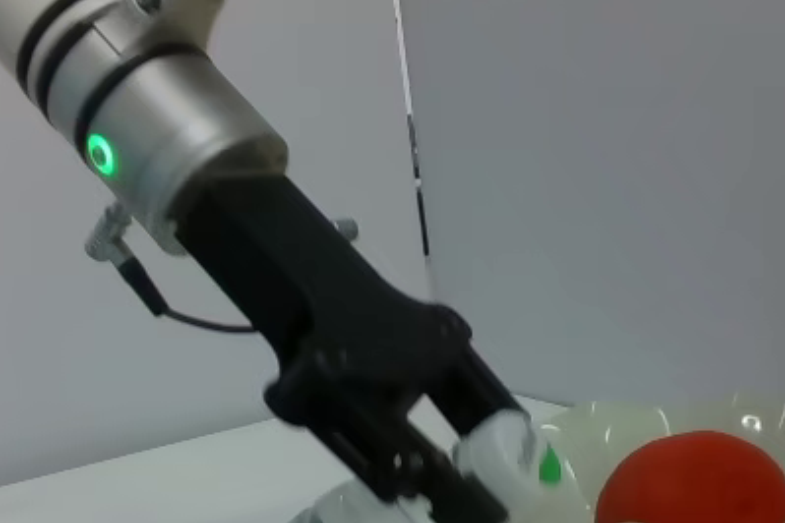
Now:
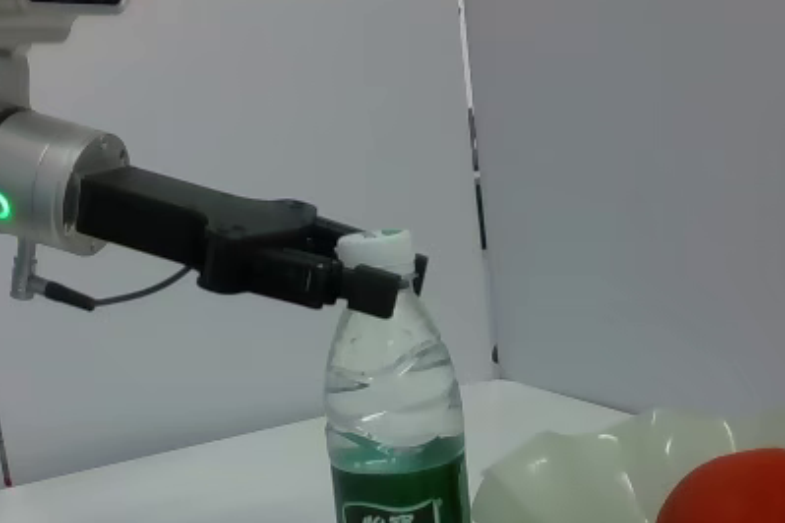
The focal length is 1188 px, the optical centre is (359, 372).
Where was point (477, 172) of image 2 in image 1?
[417, 179]
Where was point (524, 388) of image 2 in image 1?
hidden
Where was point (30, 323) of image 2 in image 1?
out of view
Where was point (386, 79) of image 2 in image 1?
[326, 86]
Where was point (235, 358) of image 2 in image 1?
[183, 363]
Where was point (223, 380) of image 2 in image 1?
[171, 385]
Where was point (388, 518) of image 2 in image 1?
hidden
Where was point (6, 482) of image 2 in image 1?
out of view
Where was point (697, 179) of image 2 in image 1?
[628, 178]
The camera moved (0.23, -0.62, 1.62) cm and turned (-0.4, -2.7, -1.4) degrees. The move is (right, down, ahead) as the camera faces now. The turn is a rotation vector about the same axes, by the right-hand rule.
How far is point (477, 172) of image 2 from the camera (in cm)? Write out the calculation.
Match in image 1: (417, 179)
Lens distortion: small
With the camera's turn undone = (417, 179) rotated by (0.4, 2.7, 1.4) degrees = (478, 172)
Disparity in x = 478 - 477 = 1 px, too small to triangulate
Depth ≈ 97.2 cm
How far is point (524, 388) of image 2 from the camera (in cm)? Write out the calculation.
Match in image 1: hidden, so can't triangulate
Depth ≈ 96.1 cm
